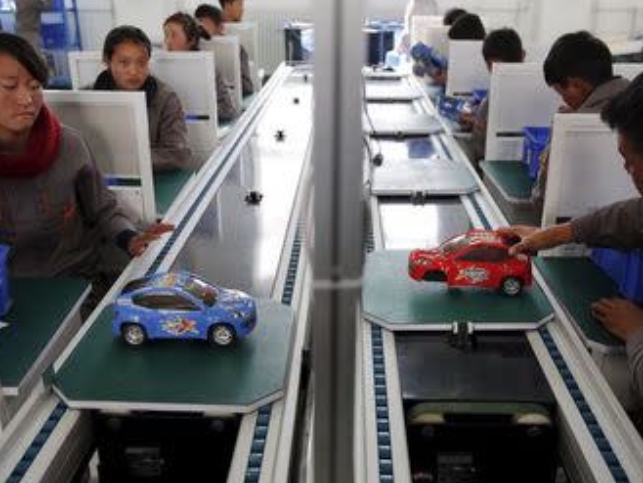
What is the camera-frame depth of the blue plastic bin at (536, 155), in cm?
299.6
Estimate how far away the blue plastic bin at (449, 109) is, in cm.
410.9
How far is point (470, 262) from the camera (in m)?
1.692
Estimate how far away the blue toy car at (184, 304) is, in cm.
143.4
